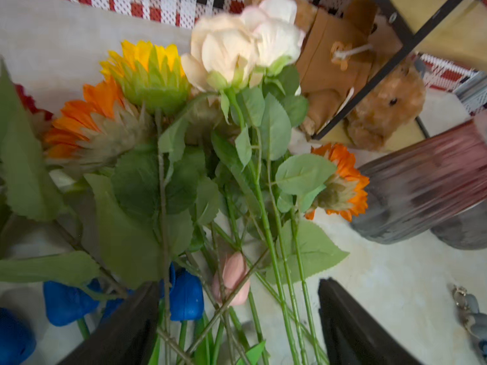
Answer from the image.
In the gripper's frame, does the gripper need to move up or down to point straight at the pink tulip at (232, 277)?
down
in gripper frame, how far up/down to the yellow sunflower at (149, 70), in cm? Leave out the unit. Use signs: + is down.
-7.4
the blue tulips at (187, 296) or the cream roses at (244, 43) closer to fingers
blue tulips
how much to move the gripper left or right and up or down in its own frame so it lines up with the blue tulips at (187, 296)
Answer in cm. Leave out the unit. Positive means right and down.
[-4.3, 8.5]
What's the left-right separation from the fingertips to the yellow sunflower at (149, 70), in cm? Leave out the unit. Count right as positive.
-7.5
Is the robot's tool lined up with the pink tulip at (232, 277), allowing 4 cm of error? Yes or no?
No
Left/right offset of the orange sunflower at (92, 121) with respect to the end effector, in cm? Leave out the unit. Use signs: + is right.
-11.3
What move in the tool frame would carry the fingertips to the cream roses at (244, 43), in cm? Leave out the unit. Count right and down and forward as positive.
[0.5, -9.3, 15.2]
